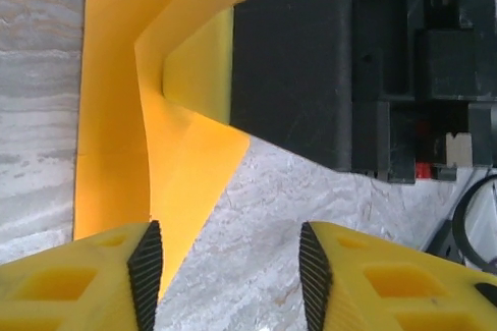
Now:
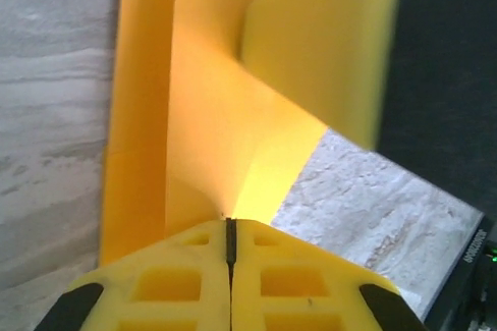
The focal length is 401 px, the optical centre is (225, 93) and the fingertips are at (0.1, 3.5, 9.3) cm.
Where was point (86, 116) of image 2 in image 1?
[64, 133]
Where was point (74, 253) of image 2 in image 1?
[58, 221]
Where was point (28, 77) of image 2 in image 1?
[30, 109]
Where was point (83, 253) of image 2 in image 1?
[63, 221]
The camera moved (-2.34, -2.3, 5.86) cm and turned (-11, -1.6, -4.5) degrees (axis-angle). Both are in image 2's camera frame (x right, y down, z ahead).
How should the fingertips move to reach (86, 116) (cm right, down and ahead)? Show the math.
Same point in image 1: (64, 133)
Lens distortion: small
With the camera's turn undone = (64, 133) rotated by (11, 1.6, 4.5) degrees = (77, 44)
Disparity in y = 44 − 116 = -72 px
Pixels from centre = 44 − 93 = -49 px
Depth = (focal length × move down − pixels from centre × move ahead) / disparity = (401 × (-2.3) − (-49) × 5.86) / (-72) = (-922.3 − (-287.14)) / (-72) = -635.16 / (-72) = 8.8 cm
Right of the camera = (x − centre x) × depth / focal length = (86 − 225) × 8.8 / 401 = -3.1 cm
Down from the camera = (y − centre y) × depth / focal length = (116 − 93) × 8.8 / 401 = 0.5 cm
From the fingertips = (right, down, depth) − fingertips = (-3.1, 0.5, 8.8) − (0.1, 3.5, 9.3) = (-3.2, -3.0, -0.5) cm
Between the fingers? no
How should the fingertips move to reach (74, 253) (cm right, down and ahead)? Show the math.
Same point in image 1: (58, 221)
Lens distortion: small
With the camera's turn undone = (58, 221) rotated by (11, 1.6, 4.5) degrees = (71, 127)
Disparity in y = 127 − 253 = -126 px
Pixels from centre = 127 − 93 = 34 px
Depth = (focal length × move down − pixels from centre × move ahead) / disparity = (401 × (-2.3) − 34 × 5.86) / (-126) = (-922.3 − 199.24) / (-126) = -1121.54 / (-126) = 8.9 cm
Right of the camera = (x − centre x) × depth / focal length = (74 − 225) × 8.9 / 401 = -3.4 cm
Down from the camera = (y − centre y) × depth / focal length = (253 − 93) × 8.9 / 401 = 3.6 cm
From the fingertips = (right, down, depth) − fingertips = (-3.4, 3.6, 8.9) − (0.1, 3.5, 9.3) = (-3.5, 0.1, -0.4) cm
Between the fingers? maybe
